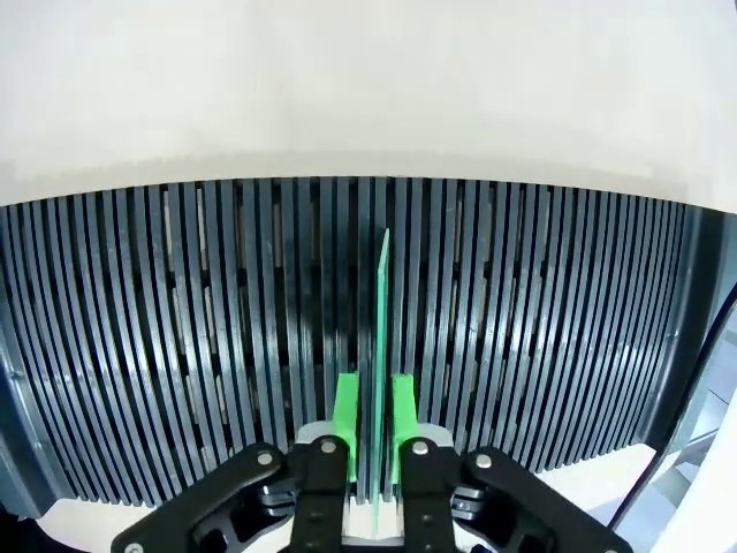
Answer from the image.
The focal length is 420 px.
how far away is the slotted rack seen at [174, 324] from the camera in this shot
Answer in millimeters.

171 millimeters

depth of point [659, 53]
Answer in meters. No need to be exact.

0.19 meters

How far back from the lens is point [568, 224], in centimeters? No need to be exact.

19 centimeters

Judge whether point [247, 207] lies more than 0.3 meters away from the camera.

no

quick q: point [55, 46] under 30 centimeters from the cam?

yes

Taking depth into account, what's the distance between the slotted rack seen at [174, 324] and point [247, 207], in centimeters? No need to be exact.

6 centimeters

